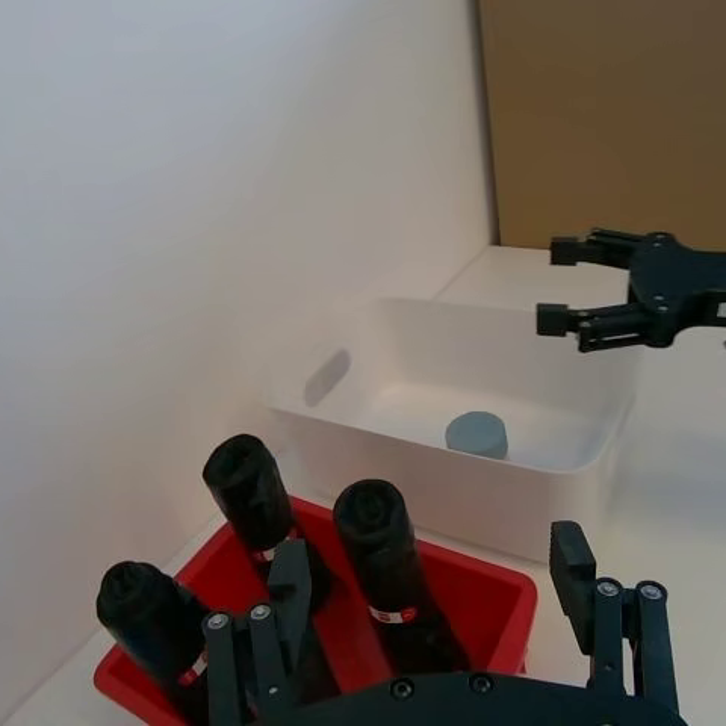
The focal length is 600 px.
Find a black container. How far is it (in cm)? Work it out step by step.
Location: (369, 515)
Edge pixels: (363, 595), (422, 572)
Span in the image = sqrt((422 - 363)^2 + (595 - 572)^2) = 63 px
Physical span ≈ 3.6 cm
Distance from the camera = focal length * physical span / span in the image = 600 * 3.6 / 63 = 34.3 cm
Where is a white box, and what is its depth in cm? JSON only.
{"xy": [366, 400], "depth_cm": 65.7}
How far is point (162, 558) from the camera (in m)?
0.53
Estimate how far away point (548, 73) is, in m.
0.81
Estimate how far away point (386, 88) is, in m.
0.69
